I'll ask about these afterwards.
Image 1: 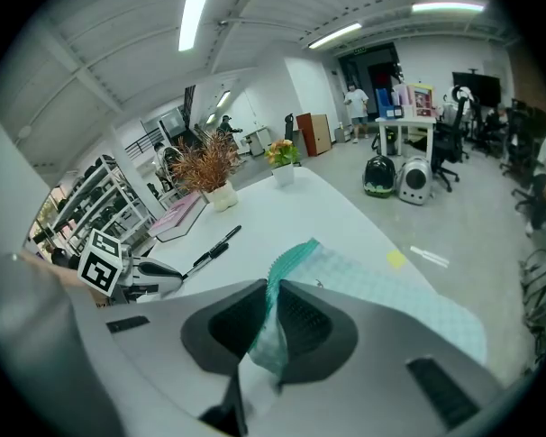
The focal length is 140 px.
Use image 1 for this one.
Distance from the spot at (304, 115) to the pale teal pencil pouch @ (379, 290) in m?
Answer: Approximately 3.25 m.
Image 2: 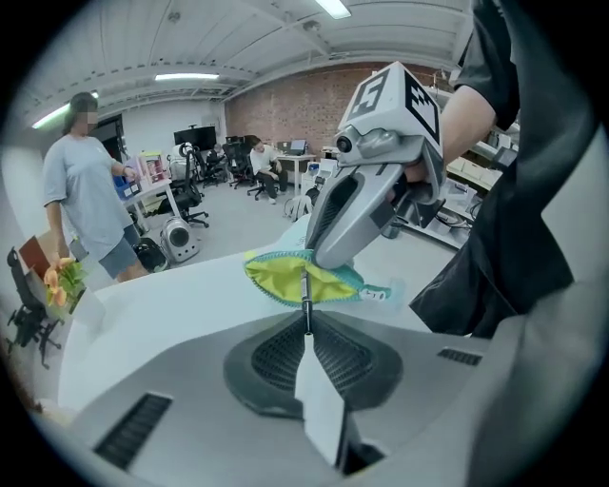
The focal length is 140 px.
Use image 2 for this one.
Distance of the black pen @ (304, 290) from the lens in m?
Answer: The depth is 0.13 m.
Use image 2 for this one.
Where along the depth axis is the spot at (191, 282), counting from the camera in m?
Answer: Its depth is about 0.22 m.
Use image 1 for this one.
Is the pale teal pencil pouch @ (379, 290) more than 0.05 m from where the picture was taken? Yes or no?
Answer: yes
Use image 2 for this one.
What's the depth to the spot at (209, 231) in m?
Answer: About 1.67 m from the camera.
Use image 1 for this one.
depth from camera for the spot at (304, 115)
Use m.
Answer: I'd say 2.41 m.
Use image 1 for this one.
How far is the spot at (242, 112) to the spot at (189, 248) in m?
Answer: Roughly 4.89 m.
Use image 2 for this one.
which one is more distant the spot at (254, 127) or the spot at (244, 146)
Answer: The spot at (254, 127) is further away.
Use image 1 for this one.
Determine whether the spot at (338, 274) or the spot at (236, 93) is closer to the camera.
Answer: Should be the spot at (338, 274).
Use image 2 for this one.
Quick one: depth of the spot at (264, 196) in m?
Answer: Depth: 2.64 m.
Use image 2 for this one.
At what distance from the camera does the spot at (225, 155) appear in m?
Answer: It's roughly 2.59 m from the lens.
